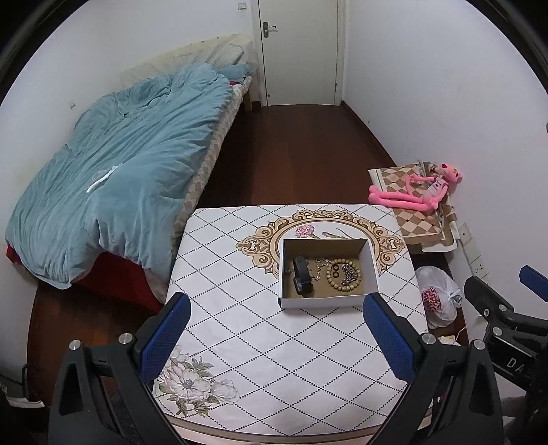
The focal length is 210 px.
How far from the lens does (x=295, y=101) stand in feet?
6.789

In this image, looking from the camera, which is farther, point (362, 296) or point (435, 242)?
point (435, 242)

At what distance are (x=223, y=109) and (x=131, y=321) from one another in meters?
1.139

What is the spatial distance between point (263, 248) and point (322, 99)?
2.284 m

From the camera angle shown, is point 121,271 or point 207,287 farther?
point 121,271

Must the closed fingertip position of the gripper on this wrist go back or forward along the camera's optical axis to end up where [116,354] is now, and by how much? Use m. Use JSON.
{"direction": "back", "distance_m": 0.077}

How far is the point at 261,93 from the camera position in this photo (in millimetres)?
1972

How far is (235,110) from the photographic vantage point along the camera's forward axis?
111.7 cm

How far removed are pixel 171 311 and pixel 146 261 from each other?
1.298 feet

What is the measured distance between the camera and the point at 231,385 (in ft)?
0.994

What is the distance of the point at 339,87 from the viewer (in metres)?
1.886

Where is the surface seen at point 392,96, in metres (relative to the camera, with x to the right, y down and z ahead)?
(0.800, -0.930, 1.045)

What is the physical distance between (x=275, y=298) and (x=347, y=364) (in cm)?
19.6

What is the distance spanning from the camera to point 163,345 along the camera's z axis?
0.248ft

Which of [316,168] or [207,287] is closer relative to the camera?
[207,287]

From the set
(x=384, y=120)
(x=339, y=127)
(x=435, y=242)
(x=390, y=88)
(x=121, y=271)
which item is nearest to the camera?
(x=121, y=271)

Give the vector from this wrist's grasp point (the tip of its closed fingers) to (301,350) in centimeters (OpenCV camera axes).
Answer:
(4.9, 18.1, 21.0)

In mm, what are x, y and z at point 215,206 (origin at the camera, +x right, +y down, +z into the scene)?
(-346, -153, 1182)

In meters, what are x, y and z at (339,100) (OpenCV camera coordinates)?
(0.745, -1.543, 2.025)

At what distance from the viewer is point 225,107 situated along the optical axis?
0.928m

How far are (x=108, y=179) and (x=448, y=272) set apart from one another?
1.370 metres

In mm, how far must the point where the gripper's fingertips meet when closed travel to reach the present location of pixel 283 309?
286

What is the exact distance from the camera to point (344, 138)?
62.83 inches

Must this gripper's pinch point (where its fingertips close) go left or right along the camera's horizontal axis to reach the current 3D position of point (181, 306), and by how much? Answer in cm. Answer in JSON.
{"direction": "left", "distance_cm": 4.9}

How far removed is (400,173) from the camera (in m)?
0.918

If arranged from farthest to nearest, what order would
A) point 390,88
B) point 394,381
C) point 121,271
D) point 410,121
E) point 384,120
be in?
point 384,120
point 390,88
point 410,121
point 121,271
point 394,381

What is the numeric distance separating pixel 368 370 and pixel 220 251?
411 mm
